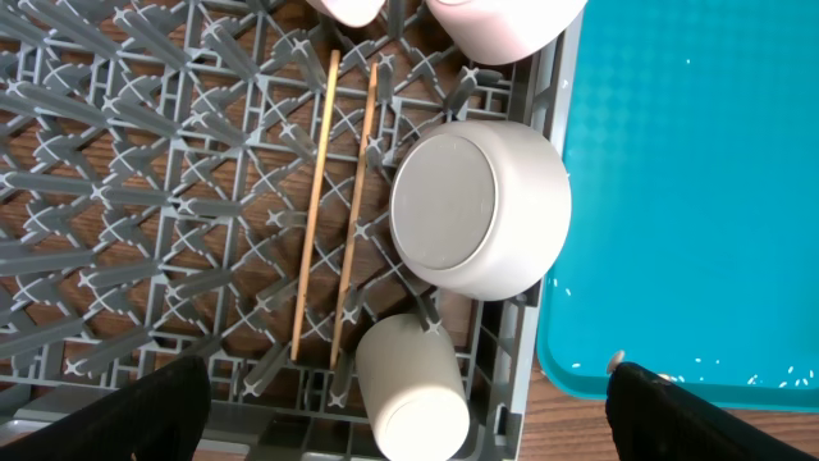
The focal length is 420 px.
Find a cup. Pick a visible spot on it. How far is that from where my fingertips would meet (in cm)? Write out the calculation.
Where the fingertips would meet: pixel (407, 378), depth ≈ 9.5 cm
Cup: pixel (410, 386), depth ≈ 23.7 cm
Ahead = object depth - fingertip depth = 23.7 - 9.5 = 14.2 cm
Right of the fingertips ≈ 0.0 cm
Down from the fingertips ≈ 5.4 cm
Straight-line distance = √(ahead² + right² + down²) = √(14.2² + 0.0² + 5.4²) = 15.2 cm
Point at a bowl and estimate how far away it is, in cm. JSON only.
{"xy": [480, 211], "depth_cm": 22.0}
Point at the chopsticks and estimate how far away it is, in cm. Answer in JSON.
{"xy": [314, 206], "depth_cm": 32.0}
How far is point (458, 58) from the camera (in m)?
0.329
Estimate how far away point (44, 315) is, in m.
0.314
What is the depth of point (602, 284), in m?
0.354
